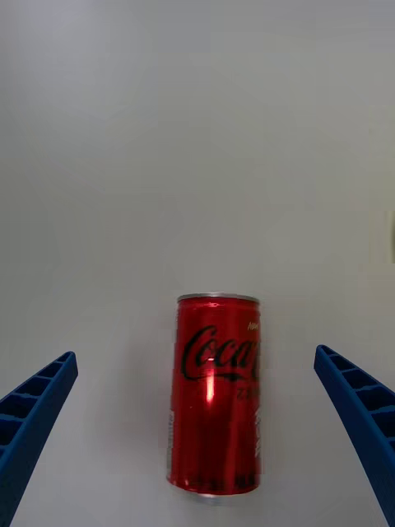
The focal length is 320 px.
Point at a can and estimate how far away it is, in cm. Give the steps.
Location: (216, 395)
Edges: (213, 494), (218, 296)
Span in the image = √((218 − 213)² + (494 − 296)²) = 198 px
Real span ≈ 9.7 cm
Distance = focal length × real span ÷ span in the image = 320 × 9.7 ÷ 198 = 15.7 cm
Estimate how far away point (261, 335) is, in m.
0.231
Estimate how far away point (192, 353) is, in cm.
17.7
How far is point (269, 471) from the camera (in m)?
0.207
